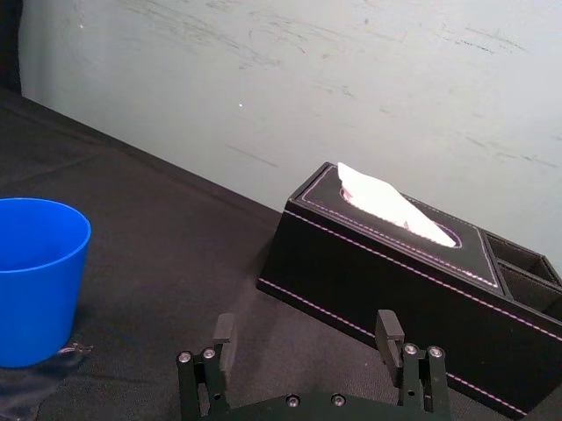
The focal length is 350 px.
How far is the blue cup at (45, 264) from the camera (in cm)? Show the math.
Actual size ~ 9.4 cm
Opposite edges: (45, 200), (45, 359)
Apparent size = 359 - 200 = 159 px
Depth = focal length * actual size / apparent size = 350 * 9.4 / 159 = 20.7 cm
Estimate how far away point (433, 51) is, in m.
0.535
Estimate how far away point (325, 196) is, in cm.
29.3
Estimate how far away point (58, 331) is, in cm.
19.8
